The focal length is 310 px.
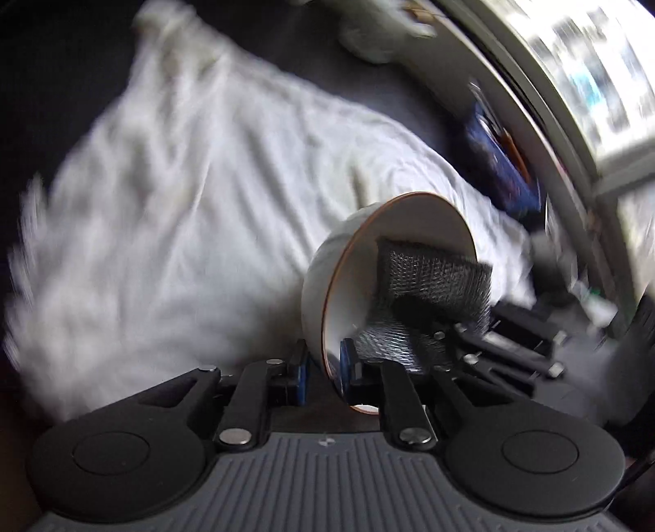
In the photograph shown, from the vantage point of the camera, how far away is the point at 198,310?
14.9 centimetres

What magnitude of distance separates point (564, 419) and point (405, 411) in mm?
44

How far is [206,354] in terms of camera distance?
14.6 centimetres

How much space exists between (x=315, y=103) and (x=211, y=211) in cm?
14.1

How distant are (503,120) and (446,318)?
374 mm

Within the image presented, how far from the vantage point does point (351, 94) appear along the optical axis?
273 millimetres

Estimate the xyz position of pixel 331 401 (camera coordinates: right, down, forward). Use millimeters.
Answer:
(4, 78, 174)

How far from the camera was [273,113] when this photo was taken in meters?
0.209

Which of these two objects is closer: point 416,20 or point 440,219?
point 440,219

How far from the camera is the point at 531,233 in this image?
1.195 feet

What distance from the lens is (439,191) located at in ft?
0.975

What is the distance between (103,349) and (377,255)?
0.154 meters

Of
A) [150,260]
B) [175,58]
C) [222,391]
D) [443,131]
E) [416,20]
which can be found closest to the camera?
[222,391]

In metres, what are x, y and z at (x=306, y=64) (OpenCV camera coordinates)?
(-0.018, -0.204, 0.252)

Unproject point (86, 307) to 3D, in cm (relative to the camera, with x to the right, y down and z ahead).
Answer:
(-11.4, 1.7, 11.3)

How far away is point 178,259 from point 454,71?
0.430 metres

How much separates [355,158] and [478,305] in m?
0.154

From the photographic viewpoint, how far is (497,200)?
377mm

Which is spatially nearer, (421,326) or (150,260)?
(150,260)

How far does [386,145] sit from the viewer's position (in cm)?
27.0

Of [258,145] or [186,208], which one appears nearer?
[186,208]

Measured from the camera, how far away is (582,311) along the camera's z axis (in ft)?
1.205

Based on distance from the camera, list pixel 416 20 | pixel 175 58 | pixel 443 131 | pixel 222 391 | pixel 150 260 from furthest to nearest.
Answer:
pixel 443 131 → pixel 416 20 → pixel 175 58 → pixel 150 260 → pixel 222 391
